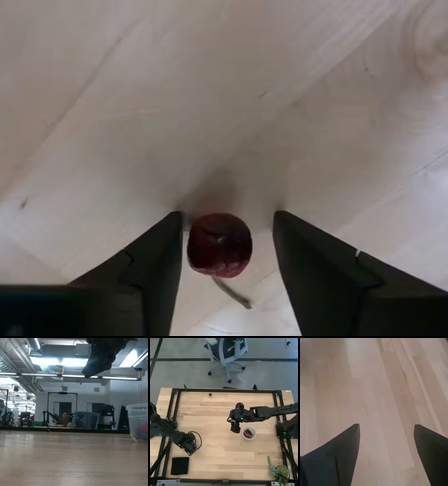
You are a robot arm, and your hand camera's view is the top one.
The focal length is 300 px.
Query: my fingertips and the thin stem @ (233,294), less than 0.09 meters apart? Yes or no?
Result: Yes.
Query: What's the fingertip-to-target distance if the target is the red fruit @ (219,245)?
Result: 1.4 centimeters.
